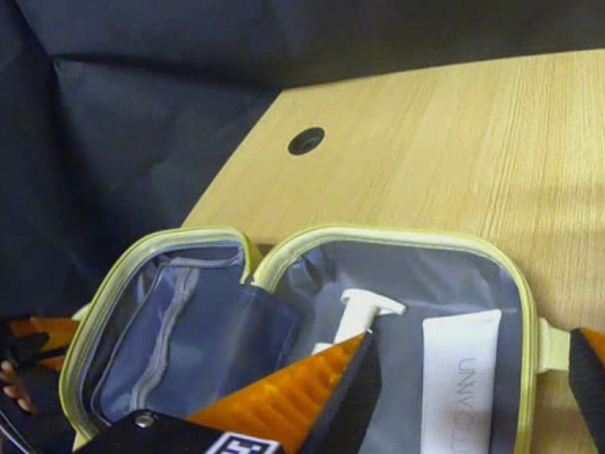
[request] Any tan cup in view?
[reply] No
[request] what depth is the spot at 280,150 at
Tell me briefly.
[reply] Somewhere near 57.0cm.
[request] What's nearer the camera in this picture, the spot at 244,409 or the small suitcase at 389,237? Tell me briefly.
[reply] Looks like the spot at 244,409.
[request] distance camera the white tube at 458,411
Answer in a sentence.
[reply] It's roughly 23.6cm from the lens.
